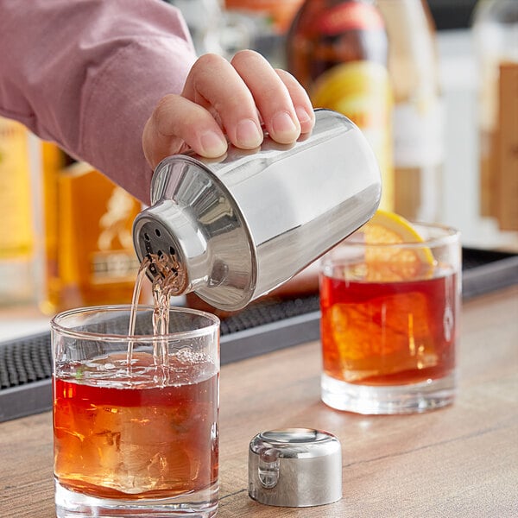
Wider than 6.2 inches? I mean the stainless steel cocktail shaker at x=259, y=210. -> No.
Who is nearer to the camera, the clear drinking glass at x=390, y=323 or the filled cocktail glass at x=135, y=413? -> The filled cocktail glass.
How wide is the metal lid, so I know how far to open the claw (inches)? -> 1.8 inches.
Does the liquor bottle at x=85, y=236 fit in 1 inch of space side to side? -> No.
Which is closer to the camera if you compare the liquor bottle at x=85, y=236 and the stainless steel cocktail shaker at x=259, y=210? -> The stainless steel cocktail shaker.
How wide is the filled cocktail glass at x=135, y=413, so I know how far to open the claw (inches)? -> 3.0 inches.
